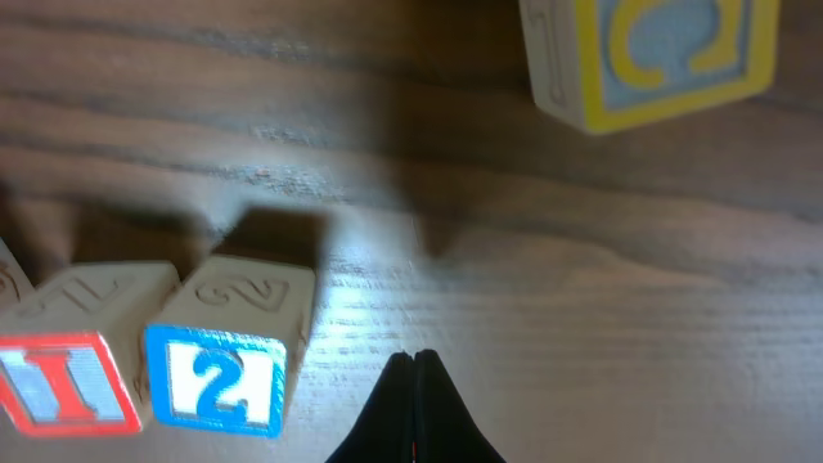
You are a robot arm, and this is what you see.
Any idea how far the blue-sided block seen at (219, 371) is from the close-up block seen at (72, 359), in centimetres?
3 cm
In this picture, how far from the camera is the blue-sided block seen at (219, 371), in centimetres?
9 cm
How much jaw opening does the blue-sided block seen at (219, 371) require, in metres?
0.03 m
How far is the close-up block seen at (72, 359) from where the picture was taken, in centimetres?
9 cm
